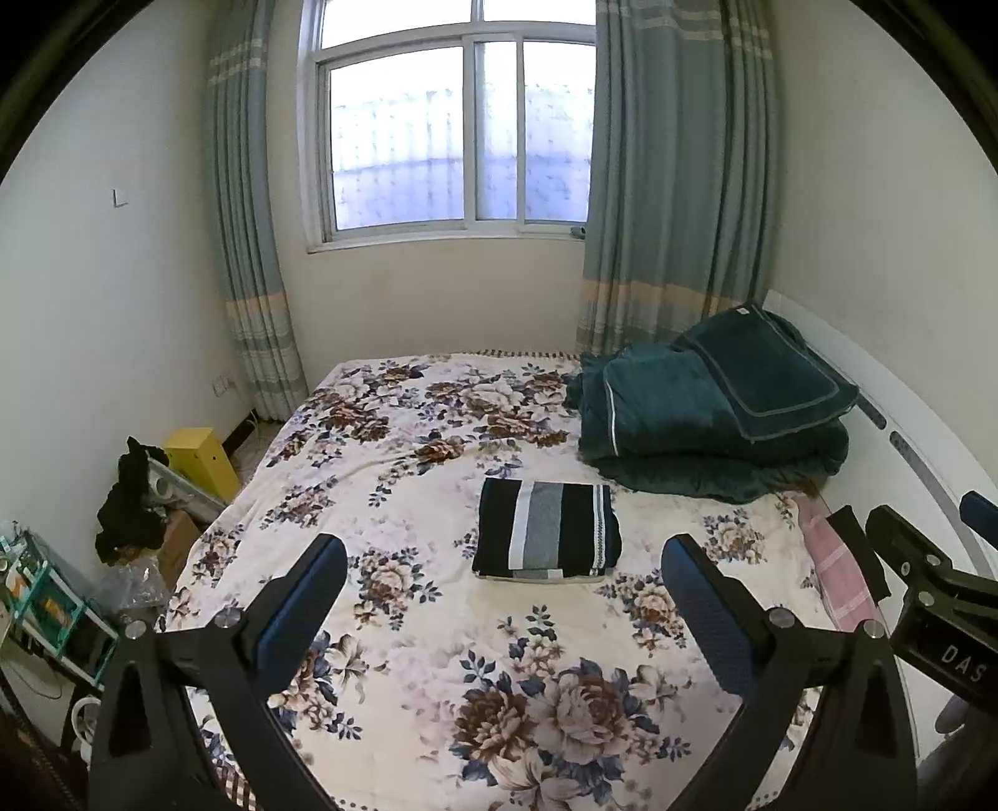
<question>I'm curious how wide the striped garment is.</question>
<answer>approx. 280 millimeters</answer>
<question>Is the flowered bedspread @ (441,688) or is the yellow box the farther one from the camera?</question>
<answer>the yellow box</answer>
